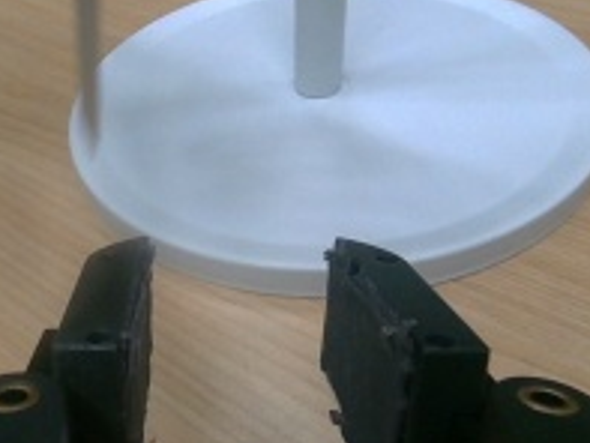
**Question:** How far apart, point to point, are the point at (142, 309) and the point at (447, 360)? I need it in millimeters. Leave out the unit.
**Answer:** 39

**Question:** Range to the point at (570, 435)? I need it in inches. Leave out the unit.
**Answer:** 2.7

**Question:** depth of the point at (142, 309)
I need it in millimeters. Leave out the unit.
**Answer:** 87

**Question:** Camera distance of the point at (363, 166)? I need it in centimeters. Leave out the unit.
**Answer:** 24.0

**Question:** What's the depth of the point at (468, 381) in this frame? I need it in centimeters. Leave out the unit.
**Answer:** 7.9

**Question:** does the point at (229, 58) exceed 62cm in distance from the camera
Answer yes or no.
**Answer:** no

